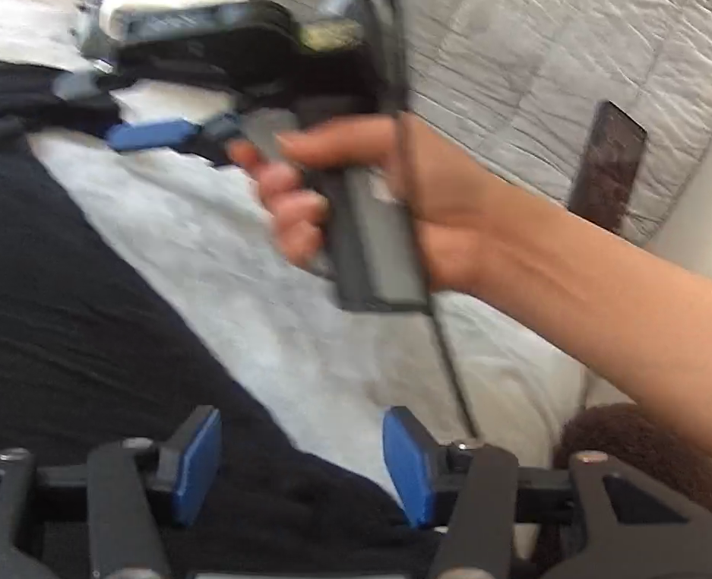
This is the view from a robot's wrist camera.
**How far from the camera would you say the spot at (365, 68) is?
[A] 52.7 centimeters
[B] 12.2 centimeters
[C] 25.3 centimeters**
C

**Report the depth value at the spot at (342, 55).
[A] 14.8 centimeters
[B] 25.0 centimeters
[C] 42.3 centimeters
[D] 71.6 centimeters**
B

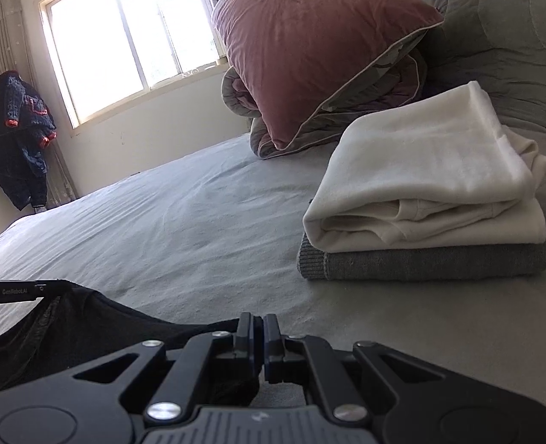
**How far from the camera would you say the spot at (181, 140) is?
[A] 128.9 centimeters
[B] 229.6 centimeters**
B

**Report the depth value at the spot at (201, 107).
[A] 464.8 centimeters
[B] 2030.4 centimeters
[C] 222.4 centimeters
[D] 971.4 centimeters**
C

